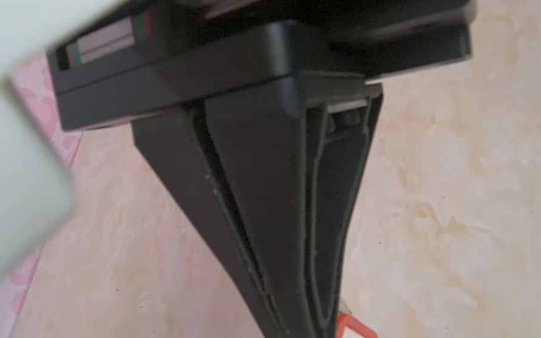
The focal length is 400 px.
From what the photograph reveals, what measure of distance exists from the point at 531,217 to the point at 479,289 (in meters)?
0.06

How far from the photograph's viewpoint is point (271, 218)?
0.291ft

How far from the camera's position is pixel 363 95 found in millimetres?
105

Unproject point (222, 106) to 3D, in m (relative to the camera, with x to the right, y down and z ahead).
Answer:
(-0.010, -0.012, 0.080)

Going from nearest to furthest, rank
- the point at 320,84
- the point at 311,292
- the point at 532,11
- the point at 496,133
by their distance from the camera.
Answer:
the point at 320,84 < the point at 311,292 < the point at 496,133 < the point at 532,11

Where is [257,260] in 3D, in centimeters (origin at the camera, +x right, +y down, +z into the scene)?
(-0.4, 2.2, 10.1)

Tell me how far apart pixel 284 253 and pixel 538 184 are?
26.8 cm

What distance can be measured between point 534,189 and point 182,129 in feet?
0.93

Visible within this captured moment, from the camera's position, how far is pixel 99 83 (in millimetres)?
95

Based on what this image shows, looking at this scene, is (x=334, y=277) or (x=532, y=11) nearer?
(x=334, y=277)

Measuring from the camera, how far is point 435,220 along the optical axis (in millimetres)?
310

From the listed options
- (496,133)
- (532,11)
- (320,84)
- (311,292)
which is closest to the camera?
(320,84)

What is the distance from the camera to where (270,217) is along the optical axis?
0.291 ft

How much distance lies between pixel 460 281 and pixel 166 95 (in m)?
0.26

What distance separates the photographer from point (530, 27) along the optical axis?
352mm

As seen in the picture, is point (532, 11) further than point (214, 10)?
Yes

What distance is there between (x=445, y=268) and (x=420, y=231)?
3.2cm

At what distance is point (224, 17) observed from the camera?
84mm

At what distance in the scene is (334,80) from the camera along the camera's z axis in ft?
0.29

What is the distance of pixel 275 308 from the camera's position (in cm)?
10.4

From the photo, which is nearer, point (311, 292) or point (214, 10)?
point (214, 10)

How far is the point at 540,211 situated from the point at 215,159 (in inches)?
10.66

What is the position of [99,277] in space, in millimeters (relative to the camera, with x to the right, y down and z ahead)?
(-200, 118, 463)
